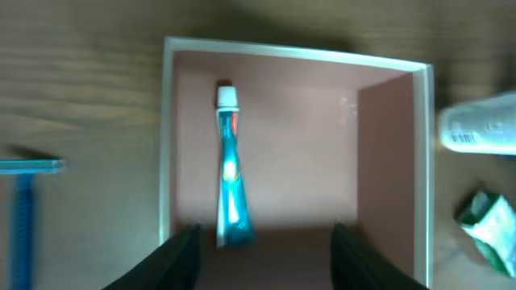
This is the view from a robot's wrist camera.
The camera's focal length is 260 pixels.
Which is closer to the gripper's fingertips, the container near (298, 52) or the tube? Answer in a sentence.
It would be the container.
How far off are the gripper fingertips from the blue razor? Answer in a sentence.
I estimate 23.4 centimetres.
